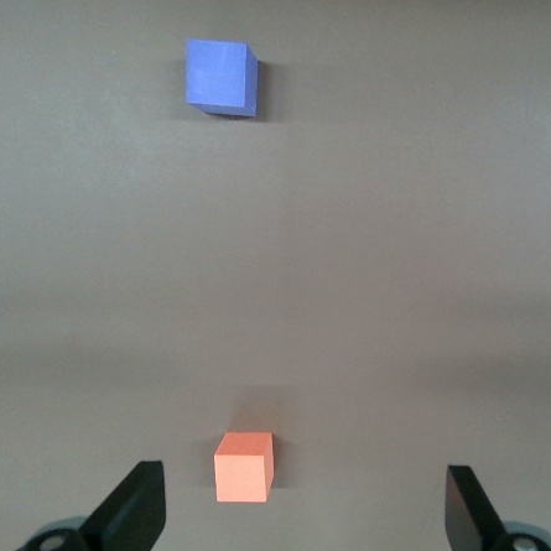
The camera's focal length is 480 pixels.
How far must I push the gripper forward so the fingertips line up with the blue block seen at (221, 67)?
0.345 m
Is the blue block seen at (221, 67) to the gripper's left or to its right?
Left
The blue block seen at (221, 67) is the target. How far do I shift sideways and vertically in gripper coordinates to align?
Left by 0.106 m, then up by 0.253 m
